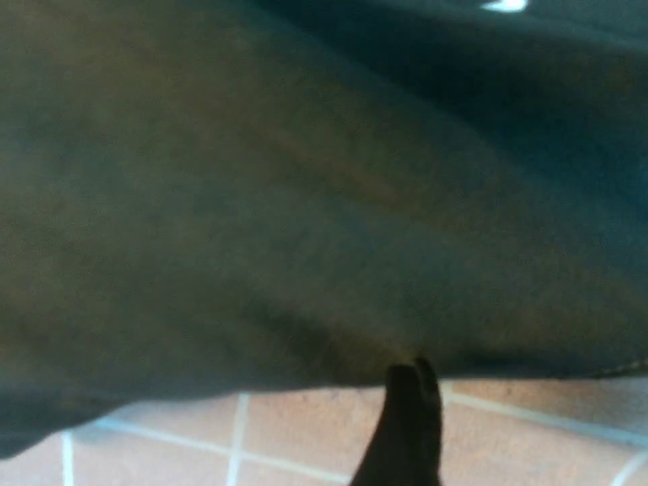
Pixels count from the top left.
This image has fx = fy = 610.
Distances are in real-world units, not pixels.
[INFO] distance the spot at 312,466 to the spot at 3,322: 8.4 cm.
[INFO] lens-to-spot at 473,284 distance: 12.8 cm.
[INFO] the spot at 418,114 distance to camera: 12.0 cm.
